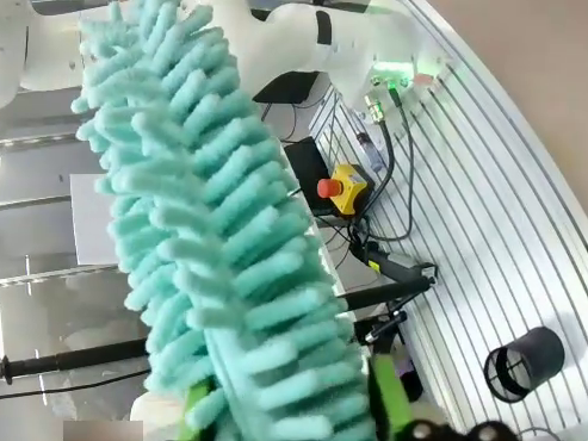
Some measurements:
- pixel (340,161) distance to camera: 94.0cm.
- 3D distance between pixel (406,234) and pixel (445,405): 33.4cm.
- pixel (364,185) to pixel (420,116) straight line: 19.1cm.
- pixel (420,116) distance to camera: 71.7cm.
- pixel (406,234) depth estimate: 78.3cm.
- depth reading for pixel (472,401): 65.3cm.
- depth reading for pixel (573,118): 34.5cm.
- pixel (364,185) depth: 84.8cm.
